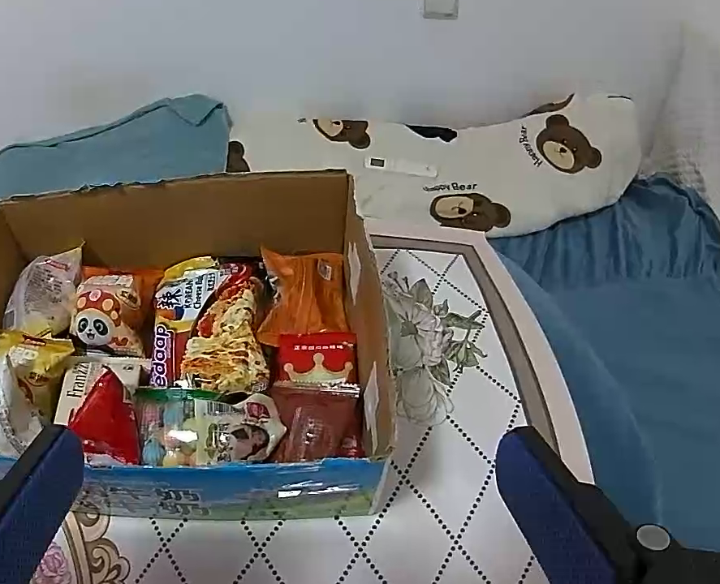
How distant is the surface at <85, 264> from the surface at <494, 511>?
40.4 centimeters

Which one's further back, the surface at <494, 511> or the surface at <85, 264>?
the surface at <85, 264>

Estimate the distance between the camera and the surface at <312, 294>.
39.4 centimeters

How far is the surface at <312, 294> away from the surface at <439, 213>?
66.2 centimeters

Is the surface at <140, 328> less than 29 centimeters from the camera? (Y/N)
N

